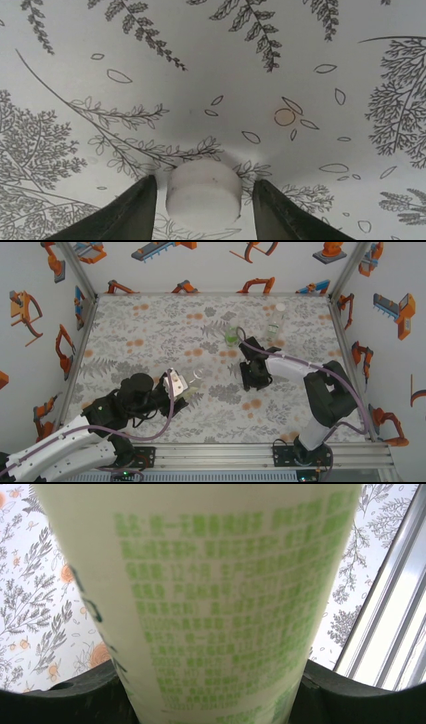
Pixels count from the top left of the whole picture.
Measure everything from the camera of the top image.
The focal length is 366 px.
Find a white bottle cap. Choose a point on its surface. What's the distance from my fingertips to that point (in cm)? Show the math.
Where the fingertips would meet: at (202, 186), depth ≈ 14.9 cm
White bottle cap: at (203, 191), depth ≈ 13.8 cm
Forward = object depth − fingertip depth = 13.8 − 14.9 = -1.1 cm
Right of the fingertips ≈ 0.1 cm
Down from the fingertips ≈ 0.1 cm
Distance = √(forward² + right² + down²) = √((-1.1)² + 0.1² + 0.1²) = 1.1 cm
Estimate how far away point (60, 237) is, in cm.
8.6
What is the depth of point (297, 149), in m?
0.137
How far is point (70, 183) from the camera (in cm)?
15.2
